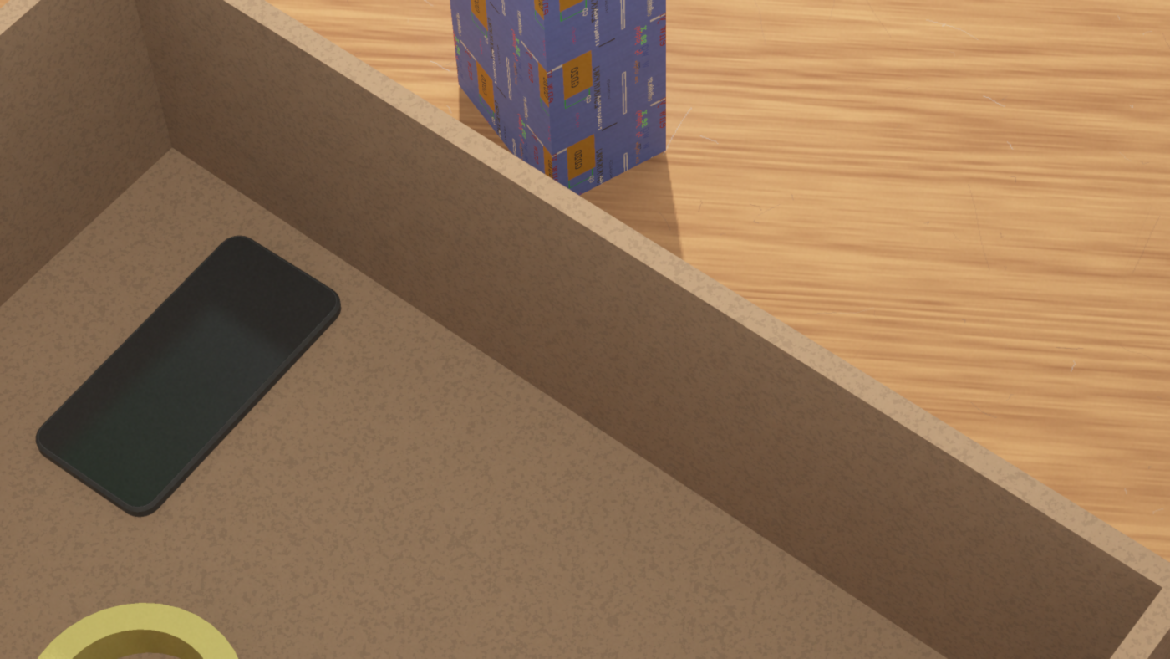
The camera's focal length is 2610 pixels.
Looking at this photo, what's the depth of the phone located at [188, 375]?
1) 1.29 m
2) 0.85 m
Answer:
1
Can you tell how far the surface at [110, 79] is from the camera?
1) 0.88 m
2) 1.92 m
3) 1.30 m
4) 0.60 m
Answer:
3
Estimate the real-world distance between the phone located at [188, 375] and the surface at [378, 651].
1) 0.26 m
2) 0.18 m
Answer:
2
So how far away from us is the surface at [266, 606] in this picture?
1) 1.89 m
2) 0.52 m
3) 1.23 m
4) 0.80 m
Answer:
3
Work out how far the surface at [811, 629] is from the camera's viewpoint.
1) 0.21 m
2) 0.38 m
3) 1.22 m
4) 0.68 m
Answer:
3
